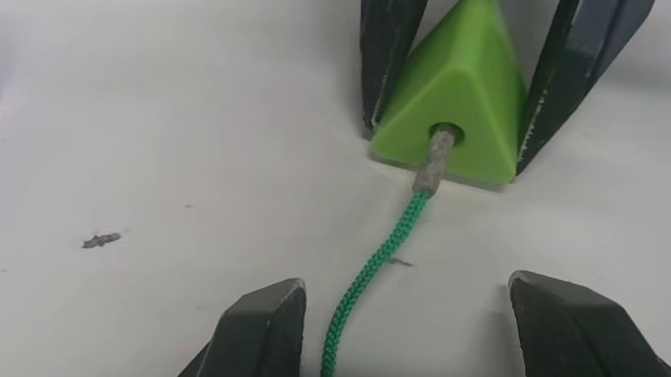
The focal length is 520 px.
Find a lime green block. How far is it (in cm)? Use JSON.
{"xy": [460, 79], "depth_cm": 9.6}
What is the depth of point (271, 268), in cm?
10.4
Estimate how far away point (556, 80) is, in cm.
10.0
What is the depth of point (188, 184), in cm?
11.3
